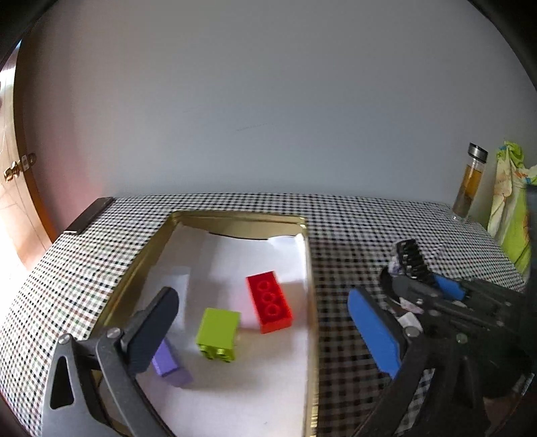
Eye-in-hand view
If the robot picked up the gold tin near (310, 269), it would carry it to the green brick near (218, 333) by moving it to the left in the frame.
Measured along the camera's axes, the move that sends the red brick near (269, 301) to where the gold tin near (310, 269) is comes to 0.04 meters to the right, 0.03 meters up and 0.00 meters back.
